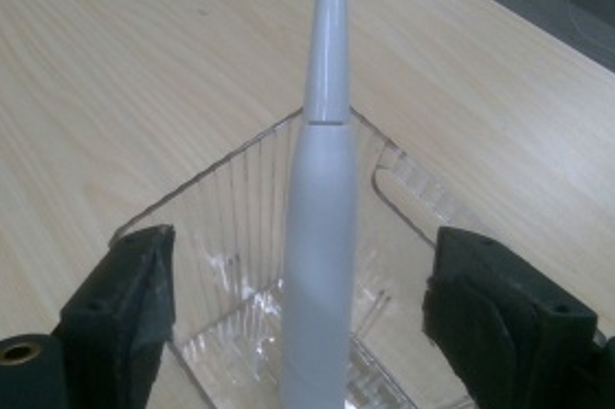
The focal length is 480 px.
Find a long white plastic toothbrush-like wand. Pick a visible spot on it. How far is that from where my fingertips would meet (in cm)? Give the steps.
Where the fingertips would meet: pixel (296, 254), depth ~ 11.2 cm
Long white plastic toothbrush-like wand: pixel (321, 190), depth ~ 15.2 cm
Forward = object depth - fingertip depth = 15.2 - 11.2 = 4.0 cm
Right of the fingertips ~ 1.1 cm
Down from the fingertips ~ -1.8 cm
Straight-line distance = sqrt(forward**2 + right**2 + down**2) = sqrt(4.0**2 + 1.1**2 + (-1.8)**2) = 4.5 cm
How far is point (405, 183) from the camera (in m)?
0.16
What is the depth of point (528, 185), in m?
0.29
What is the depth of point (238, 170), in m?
0.16
